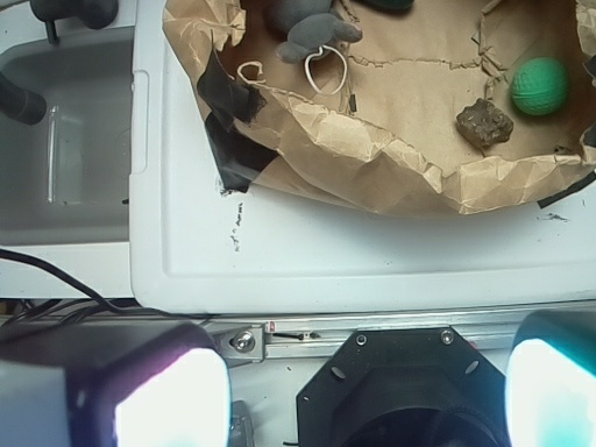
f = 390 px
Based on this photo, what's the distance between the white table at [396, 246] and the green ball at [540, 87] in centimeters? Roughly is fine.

15cm

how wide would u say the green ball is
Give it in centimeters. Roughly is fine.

4cm

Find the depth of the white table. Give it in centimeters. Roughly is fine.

29cm

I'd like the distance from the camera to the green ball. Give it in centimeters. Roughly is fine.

27cm

